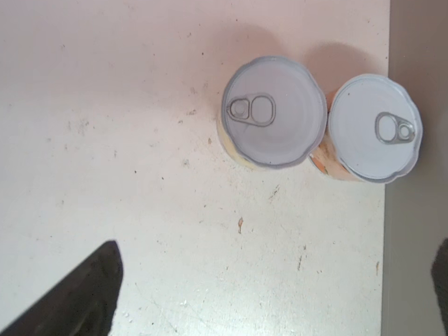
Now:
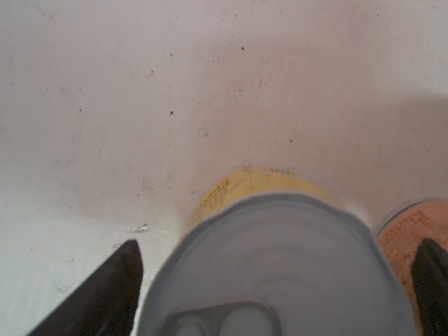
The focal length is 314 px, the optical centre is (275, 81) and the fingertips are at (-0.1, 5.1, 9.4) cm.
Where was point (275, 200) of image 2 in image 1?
[267, 59]
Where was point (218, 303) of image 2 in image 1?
[250, 96]
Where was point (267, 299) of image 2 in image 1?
[269, 94]
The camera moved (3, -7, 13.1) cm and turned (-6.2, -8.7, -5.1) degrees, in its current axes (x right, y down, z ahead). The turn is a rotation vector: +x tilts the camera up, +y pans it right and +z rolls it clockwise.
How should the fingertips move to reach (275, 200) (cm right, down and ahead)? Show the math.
Match in image 1: (267, 59)
Lens distortion: small
Without the rotation = (267, 59) rotated by (6.2, 8.7, 5.1) degrees = (319, 26)
Disparity in y = 26 − 200 = -174 px
Pixels from centre = 26 − 81 = -55 px
Depth = (focal length × move down − pixels from centre × move ahead) ÷ disparity = (314 × (-7) − (-55) × 13.1) ÷ (-174) = (-2198 − (-720.5)) ÷ (-174) = -1477.5 ÷ (-174) = 8.5 cm
Right of the camera ≈ 0.0 cm
Down from the camera ≈ 3.0 cm
From the fingertips = (right, down, depth) − fingertips = (0.0, 3.0, 8.5) − (-0.1, 5.1, 9.4) = (0.1, -2.1, -0.9) cm
Between the fingers? no
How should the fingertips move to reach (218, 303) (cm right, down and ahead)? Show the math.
Match in image 1: (250, 96)
Lens distortion: small
Without the rotation = (250, 96) rotated by (6.2, 8.7, 5.1) degrees = (298, 62)
Disparity in y = 62 − 303 = -241 px
Pixels from centre = 62 − 81 = -19 px
Depth = (focal length × move down − pixels from centre × move ahead) ÷ disparity = (314 × (-7) − (-19) × 13.1) ÷ (-241) = (-2198 − (-248.9)) ÷ (-241) = -1949.1 ÷ (-241) = 8.1 cm
Right of the camera ≈ -1.5 cm
Down from the camera ≈ 5.3 cm
From the fingertips = (right, down, depth) − fingertips = (-1.5, 5.3, 8.1) − (-0.1, 5.1, 9.4) = (-1.4, 0.2, -1.3) cm
Between the fingers? yes
